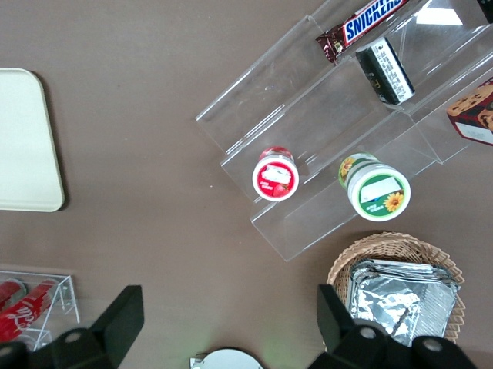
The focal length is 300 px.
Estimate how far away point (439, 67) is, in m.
0.442
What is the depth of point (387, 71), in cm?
33.2
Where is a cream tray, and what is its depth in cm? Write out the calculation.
Position in the image: (22, 138)
Endpoints: (32, 72), (32, 211)
Size in pixels = 211 - 72 = 139 px
True size ~ 26.9 cm
Distance = focal length * true size / size in pixels = 300 * 26.9 / 139 = 58.1 cm
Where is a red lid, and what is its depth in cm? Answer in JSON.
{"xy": [274, 174], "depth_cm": 35.0}
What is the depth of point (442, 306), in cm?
50.6
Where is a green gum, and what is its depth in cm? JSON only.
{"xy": [377, 187], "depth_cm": 27.8}
